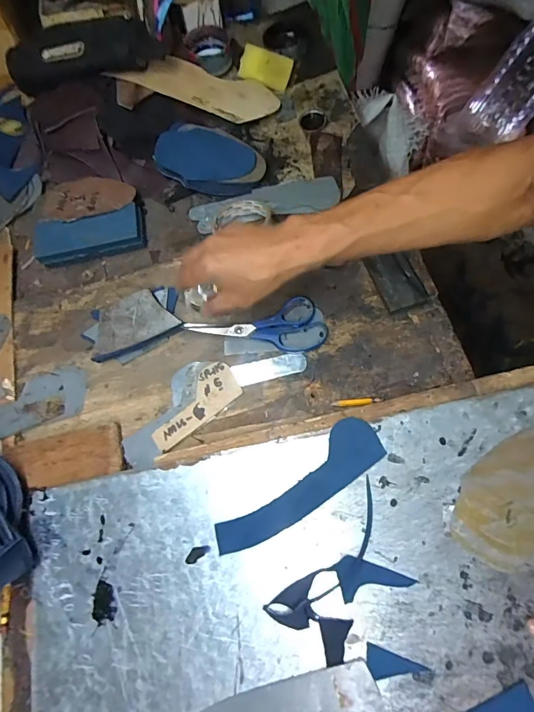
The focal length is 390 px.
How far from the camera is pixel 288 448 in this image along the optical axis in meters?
0.432

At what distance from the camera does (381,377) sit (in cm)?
46.6

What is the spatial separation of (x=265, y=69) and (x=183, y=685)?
0.850 m

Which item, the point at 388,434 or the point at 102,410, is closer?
the point at 388,434

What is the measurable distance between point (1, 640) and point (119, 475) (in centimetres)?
19.7

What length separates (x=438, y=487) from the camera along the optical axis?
0.402 metres

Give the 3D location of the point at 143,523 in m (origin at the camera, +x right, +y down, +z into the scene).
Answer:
(-0.136, 0.184, 0.426)

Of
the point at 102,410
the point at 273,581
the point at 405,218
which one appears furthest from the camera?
the point at 102,410

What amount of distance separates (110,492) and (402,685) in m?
0.348

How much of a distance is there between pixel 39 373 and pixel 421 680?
1.807ft

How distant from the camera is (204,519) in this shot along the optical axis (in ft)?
1.384

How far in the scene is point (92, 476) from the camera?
450 mm

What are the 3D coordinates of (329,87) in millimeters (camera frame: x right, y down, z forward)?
(103, -443, 637)

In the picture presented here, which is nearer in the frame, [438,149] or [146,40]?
[146,40]

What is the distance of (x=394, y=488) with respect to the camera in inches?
16.03

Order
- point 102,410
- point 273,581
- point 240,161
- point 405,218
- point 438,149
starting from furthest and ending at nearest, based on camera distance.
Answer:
point 438,149, point 240,161, point 102,410, point 273,581, point 405,218

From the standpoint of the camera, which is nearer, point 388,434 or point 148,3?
point 388,434

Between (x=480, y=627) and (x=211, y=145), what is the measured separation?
0.685 m

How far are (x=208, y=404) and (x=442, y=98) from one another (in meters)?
1.554

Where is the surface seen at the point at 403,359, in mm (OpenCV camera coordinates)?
(166, 4, 469)

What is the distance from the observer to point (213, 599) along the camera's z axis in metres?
0.400

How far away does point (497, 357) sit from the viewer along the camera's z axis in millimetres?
1366

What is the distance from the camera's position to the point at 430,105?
57.96 inches
